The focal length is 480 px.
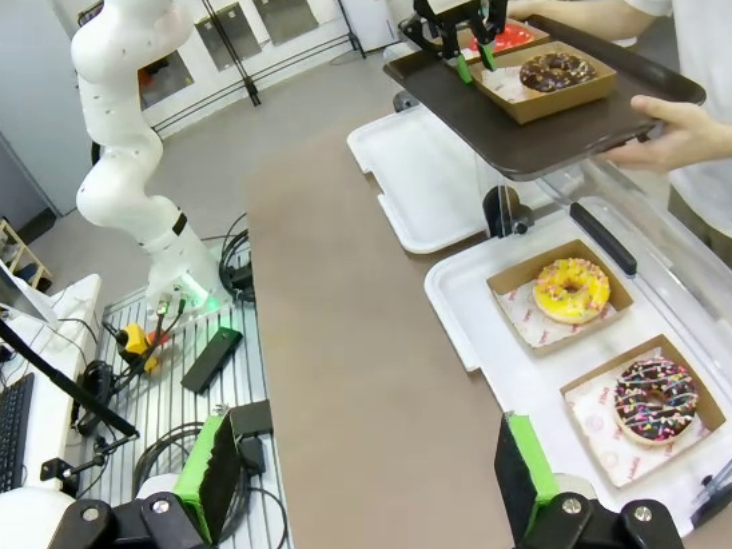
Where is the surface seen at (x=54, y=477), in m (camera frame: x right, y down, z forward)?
(-0.581, 0.377, 0.712)

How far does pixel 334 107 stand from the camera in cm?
329.6

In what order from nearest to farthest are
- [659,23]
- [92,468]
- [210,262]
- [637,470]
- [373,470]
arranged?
[637,470]
[373,470]
[92,468]
[210,262]
[659,23]

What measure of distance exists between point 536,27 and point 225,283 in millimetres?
801

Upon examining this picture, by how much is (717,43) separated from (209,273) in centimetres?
104.6

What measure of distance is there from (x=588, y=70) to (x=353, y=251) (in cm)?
45.8

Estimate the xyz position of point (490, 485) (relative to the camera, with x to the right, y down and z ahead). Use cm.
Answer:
(13.1, 21.7, 45.6)

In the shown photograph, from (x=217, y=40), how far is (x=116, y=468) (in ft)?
12.598

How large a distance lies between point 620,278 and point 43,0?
4360 mm

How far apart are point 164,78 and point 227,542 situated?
408.2cm

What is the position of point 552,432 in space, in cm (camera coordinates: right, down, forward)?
(19.8, 16.4, 46.5)

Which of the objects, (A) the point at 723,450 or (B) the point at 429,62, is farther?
(B) the point at 429,62

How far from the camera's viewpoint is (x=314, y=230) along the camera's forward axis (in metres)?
0.866

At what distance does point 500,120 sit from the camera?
496 mm

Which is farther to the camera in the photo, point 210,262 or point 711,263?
point 210,262

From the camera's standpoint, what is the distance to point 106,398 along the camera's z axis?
2.866ft

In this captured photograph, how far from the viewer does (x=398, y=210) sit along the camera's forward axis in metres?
0.797

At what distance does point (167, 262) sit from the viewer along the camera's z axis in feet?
3.181

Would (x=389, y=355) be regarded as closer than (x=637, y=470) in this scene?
No

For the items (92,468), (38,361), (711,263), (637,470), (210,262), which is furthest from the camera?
(210,262)

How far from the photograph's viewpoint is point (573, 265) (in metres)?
0.576

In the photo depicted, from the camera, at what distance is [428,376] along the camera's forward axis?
578 millimetres

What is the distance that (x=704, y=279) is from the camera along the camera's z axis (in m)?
0.340
